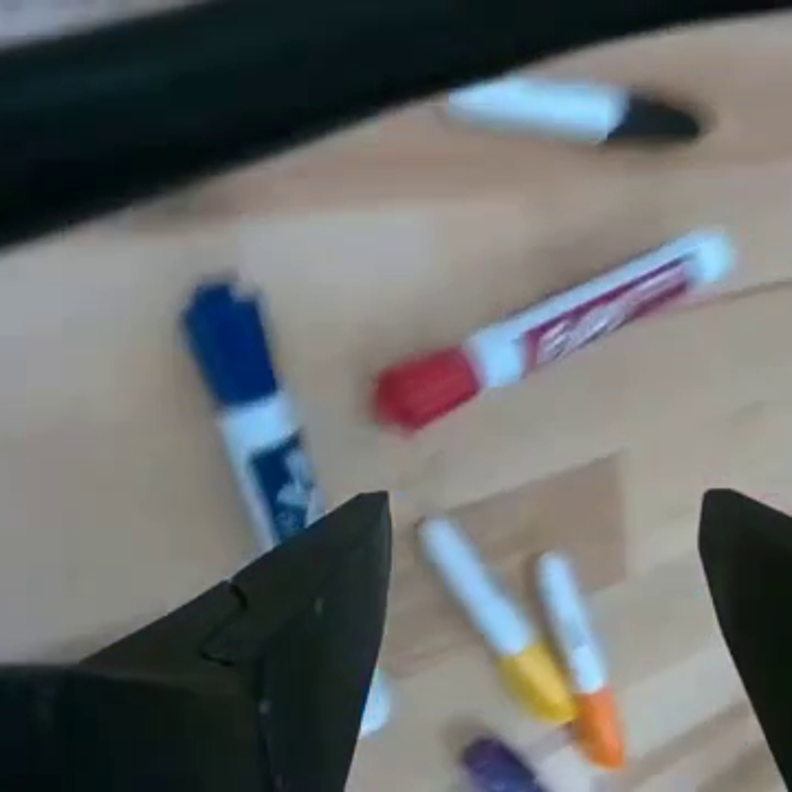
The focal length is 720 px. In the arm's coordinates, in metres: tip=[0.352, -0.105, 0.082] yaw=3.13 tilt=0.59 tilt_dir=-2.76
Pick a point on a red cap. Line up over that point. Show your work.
Red cap: at (427, 383)
Where the gripper would land: (343, 435)
Gap right in the picture ≈ 0.018 m
Gap up in the picture ≈ 0.014 m
Picture right, in the arm's axes = (cos(yaw), sin(yaw)) = (cos(3.13), sin(3.13)) = (-1.000, 0.012)
Picture up, in the arm's axes = (-sin(yaw), cos(yaw)) = (-0.012, -1.000)
Move = gap right × picture right + gap up × picture up = 0.018 × (-1.000, 0.012) + 0.014 × (-0.012, -1.000) = (-0.018, -0.014) m
New position = tip + move = (0.352, -0.105) + (-0.018, -0.014) = (0.334, -0.119) m
Length of the move = √((-0.018)² + (-0.014)²) = 0.023 m
Lined up before the move (within 0.02 m)? 0.023 ≥ 0.02, so no
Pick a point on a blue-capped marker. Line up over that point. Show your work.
Blue-capped marker: at (223, 320)
Where the gripper would land: (343, 435)
Gap right in the picture ≈ -0.031 m
Gap up in the picture ≈ 0.031 m
Picture right, in the arm's axes = (cos(yaw), sin(yaw)) = (cos(3.13), sin(3.13)) = (-1.000, 0.012)
Picture up, in the arm's axes = (-sin(yaw), cos(yaw)) = (-0.012, -1.000)
Move = gap right × picture right + gap up × picture up = -0.031 × (-1.000, 0.012) + 0.031 × (-0.012, -1.000) = (0.031, -0.031) m
New position = tip + move = (0.352, -0.105) + (0.031, -0.031) = (0.383, -0.136) m
Length of the move = √(0.031² + (-0.031)²) = 0.044 m
Lined up before the move (within 0.02 m)? 0.044 ≥ 0.02, so no
